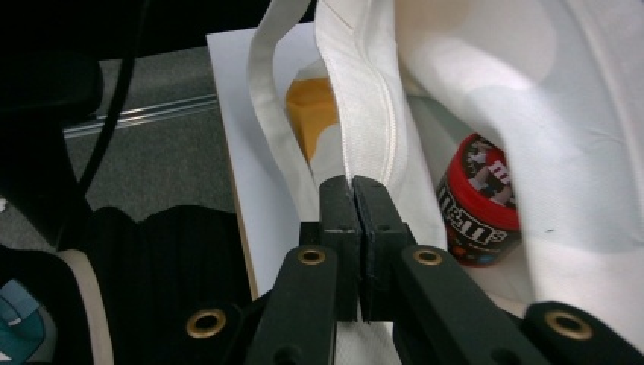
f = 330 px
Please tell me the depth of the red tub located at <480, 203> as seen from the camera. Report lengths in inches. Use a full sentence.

From where the picture was taken, the red tub located at <480, 203> is about 7.3 in away.

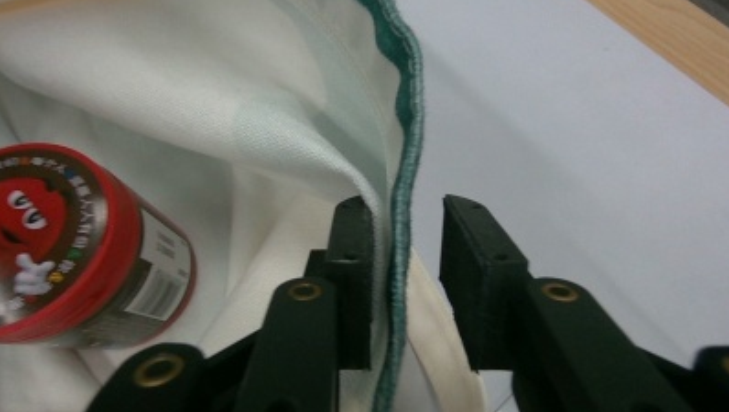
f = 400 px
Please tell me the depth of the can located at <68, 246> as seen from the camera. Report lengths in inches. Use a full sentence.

From where the picture was taken, the can located at <68, 246> is about 4.8 in away.

